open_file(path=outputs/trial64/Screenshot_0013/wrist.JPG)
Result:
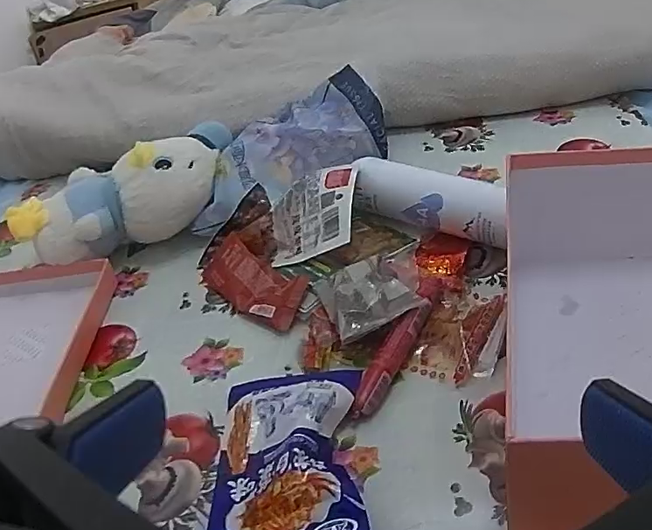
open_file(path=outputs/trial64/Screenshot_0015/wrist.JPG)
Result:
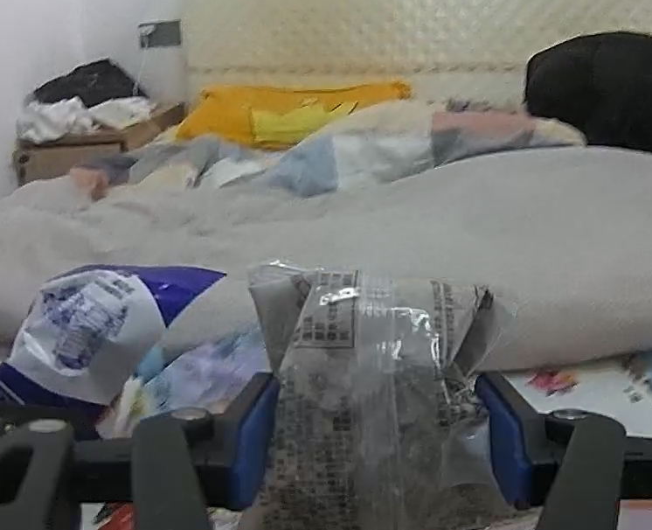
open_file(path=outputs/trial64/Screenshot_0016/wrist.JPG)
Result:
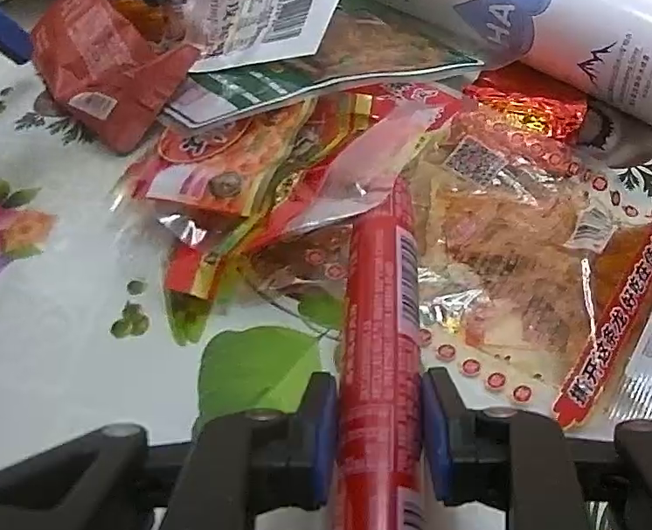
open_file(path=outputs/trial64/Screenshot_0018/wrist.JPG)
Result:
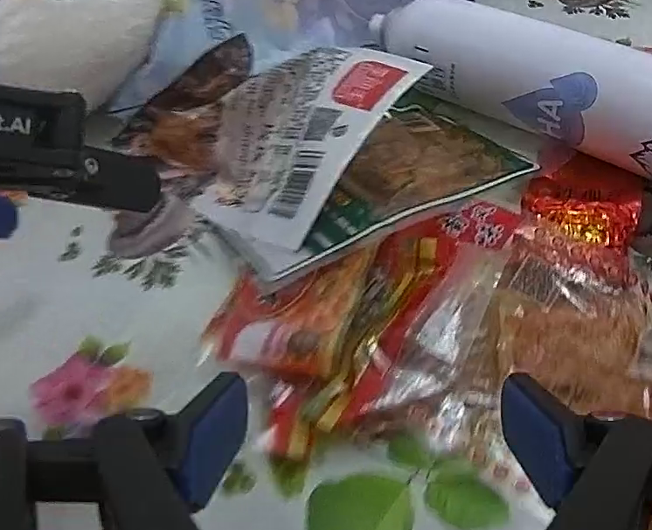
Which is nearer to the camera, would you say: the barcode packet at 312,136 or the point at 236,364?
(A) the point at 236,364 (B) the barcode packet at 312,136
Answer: A
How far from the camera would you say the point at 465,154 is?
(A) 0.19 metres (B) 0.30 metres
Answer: B
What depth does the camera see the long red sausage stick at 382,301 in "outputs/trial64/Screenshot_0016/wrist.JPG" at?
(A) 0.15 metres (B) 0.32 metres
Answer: A
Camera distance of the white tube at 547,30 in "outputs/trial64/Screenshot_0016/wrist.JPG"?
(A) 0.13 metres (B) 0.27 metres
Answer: B
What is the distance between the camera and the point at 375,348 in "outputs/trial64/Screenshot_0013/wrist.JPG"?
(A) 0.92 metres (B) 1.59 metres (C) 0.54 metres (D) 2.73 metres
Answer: C
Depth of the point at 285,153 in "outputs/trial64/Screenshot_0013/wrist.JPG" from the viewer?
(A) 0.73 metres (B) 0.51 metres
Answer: A
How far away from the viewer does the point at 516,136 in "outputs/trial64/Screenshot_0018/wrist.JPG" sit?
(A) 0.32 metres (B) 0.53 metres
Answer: A
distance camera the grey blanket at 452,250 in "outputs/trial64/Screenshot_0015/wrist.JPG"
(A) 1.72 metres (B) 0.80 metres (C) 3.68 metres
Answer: B
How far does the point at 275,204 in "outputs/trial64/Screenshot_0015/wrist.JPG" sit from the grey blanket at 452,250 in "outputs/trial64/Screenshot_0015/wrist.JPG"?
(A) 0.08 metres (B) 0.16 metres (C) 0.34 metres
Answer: C
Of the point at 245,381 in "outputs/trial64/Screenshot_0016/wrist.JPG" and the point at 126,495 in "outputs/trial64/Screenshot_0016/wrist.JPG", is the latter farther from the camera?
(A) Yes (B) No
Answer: B
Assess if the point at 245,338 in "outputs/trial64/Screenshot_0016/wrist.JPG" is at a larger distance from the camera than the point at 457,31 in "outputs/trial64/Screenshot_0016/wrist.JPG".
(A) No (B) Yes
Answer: A
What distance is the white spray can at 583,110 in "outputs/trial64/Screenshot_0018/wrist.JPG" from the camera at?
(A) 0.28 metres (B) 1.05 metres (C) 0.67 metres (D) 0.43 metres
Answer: A
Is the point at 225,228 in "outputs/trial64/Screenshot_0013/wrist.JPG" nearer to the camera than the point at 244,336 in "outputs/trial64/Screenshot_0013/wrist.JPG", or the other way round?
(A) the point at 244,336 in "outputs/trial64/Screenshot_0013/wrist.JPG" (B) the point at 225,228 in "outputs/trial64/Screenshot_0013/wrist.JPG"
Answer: A
